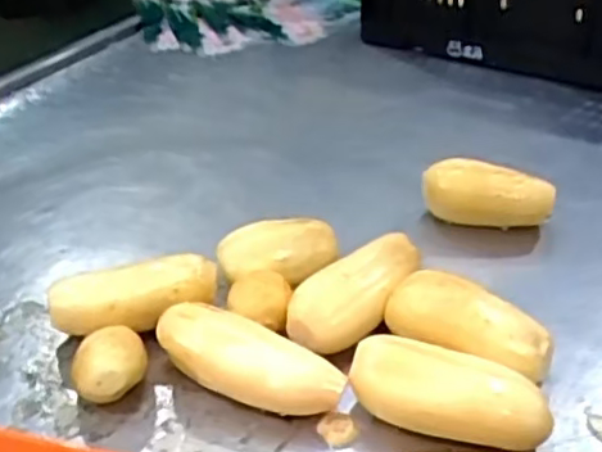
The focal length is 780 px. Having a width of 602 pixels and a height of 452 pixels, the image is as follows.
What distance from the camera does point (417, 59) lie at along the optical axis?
1.347m

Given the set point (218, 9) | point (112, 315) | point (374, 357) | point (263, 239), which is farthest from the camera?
point (218, 9)

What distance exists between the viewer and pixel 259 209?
0.990 metres

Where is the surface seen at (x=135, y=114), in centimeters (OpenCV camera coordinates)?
(-25.5, -17.1, 121.1)

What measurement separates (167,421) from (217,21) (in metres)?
1.021

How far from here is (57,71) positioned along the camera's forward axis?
1.341 m

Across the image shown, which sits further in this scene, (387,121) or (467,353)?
(387,121)

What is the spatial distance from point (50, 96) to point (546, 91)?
78.4cm

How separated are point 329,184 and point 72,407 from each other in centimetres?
44.8

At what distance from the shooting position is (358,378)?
651mm

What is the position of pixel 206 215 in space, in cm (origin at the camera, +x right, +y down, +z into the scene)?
(-11.6, -1.3, 95.9)

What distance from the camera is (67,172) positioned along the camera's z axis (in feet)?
3.462

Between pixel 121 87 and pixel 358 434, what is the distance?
0.837 m

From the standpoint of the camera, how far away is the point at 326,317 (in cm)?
70.7

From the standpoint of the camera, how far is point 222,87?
47.79 inches

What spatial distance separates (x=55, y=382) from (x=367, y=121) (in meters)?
0.588

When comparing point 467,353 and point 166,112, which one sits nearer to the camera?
point 467,353

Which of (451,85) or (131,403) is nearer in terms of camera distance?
(131,403)

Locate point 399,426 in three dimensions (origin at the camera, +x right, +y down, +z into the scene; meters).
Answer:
(0.082, 0.166, 0.646)

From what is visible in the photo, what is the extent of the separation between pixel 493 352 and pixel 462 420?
0.079 meters

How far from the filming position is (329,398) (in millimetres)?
650

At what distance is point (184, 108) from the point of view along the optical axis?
119.4cm

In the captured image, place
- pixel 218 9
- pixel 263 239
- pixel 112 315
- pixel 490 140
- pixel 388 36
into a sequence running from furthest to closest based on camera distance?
pixel 218 9, pixel 388 36, pixel 490 140, pixel 263 239, pixel 112 315
